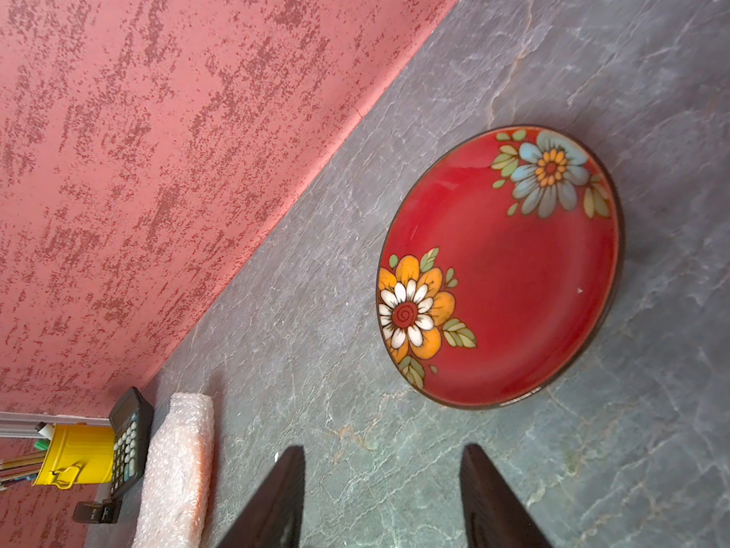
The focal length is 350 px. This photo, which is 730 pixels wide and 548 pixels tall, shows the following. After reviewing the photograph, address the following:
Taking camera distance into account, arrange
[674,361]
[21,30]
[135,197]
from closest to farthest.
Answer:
[674,361], [21,30], [135,197]

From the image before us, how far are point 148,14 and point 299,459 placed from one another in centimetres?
40.0

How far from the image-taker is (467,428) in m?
0.202

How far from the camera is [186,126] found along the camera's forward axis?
1.321ft

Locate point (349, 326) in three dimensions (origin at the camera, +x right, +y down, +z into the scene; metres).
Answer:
(-0.013, 0.043, 0.310)

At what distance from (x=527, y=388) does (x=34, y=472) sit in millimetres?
797

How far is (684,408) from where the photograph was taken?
13.7 cm

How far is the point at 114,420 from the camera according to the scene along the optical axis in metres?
0.668

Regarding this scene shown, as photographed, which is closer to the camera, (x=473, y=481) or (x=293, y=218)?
(x=473, y=481)

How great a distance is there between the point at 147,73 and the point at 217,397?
0.357 meters

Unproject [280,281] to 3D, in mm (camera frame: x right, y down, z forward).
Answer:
(-104, 9, 433)

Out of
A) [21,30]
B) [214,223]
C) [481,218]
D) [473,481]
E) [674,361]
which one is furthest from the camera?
[214,223]

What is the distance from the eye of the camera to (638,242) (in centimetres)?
16.6

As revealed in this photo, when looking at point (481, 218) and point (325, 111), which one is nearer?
point (481, 218)

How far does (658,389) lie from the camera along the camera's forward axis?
14.5 centimetres

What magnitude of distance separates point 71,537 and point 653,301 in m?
1.067

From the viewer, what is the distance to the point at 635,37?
7.72 inches

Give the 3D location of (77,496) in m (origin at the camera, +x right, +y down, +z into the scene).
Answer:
(-0.627, 0.453, 0.778)

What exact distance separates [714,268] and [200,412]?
1.540ft

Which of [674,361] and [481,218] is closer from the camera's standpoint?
[674,361]

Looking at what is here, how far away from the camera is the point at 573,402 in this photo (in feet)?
0.547

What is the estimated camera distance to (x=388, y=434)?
242 mm

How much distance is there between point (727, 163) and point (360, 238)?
0.252 m
